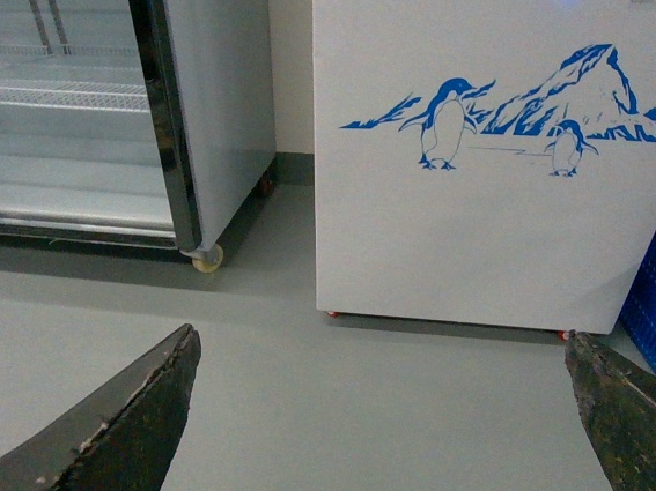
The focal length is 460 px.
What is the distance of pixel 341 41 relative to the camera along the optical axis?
23.01 inches

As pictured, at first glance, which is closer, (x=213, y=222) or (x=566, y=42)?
(x=566, y=42)

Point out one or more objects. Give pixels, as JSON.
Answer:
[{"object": "floor", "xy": [319, 393]}]

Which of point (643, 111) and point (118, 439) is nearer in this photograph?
point (118, 439)

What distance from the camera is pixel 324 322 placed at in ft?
2.86

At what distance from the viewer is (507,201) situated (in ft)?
2.14

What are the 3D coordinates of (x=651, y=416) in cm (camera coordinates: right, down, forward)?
(5.3, 2.8, 7.3)

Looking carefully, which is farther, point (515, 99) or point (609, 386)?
point (515, 99)

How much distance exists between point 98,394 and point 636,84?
0.67 metres

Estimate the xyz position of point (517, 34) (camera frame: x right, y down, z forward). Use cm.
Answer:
(23.2, -25.9, 55.5)

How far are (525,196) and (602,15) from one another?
0.773 ft

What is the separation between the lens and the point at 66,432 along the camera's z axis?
0.223 ft

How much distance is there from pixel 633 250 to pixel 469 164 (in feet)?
0.94

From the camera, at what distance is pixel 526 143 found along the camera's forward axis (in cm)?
60.5

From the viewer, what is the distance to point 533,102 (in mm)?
586

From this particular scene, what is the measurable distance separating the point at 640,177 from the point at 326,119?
0.43 metres

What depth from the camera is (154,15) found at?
2.105 feet

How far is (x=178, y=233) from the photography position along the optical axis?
821mm
